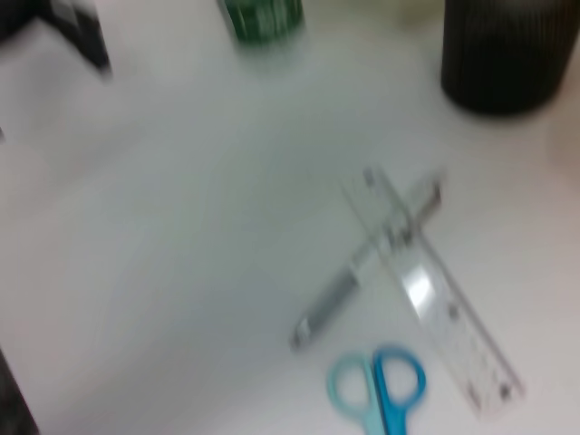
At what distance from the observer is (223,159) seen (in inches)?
15.68

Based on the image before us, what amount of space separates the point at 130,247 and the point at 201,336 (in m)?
0.086

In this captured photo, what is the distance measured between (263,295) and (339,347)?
0.058m

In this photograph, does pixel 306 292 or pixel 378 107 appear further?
pixel 378 107

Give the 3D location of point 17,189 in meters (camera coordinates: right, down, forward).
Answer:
(-0.211, -0.022, 0.420)

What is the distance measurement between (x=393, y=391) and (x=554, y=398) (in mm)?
81

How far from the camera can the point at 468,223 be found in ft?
1.112

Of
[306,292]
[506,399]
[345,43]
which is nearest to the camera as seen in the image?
[506,399]

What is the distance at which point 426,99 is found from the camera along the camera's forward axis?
39.1 centimetres

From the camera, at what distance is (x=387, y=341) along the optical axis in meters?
0.314

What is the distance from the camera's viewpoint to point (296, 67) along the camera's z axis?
1.407ft

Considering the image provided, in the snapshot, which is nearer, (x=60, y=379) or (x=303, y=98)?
(x=60, y=379)

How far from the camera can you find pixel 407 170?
0.365 m

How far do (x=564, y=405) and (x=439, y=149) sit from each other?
0.170 m

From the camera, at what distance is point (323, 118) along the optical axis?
1.313 feet

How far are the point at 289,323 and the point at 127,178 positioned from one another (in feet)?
0.555

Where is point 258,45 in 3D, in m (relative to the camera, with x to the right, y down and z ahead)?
(-0.027, -0.125, 0.399)

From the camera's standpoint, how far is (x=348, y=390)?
1.001ft

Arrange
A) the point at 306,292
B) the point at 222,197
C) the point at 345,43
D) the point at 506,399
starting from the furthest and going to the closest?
1. the point at 345,43
2. the point at 222,197
3. the point at 306,292
4. the point at 506,399

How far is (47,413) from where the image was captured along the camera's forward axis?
1.088 feet

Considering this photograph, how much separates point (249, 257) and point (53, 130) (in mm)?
212

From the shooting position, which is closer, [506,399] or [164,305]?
[506,399]

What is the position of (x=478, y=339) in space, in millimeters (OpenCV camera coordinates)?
(101, 67, 306)
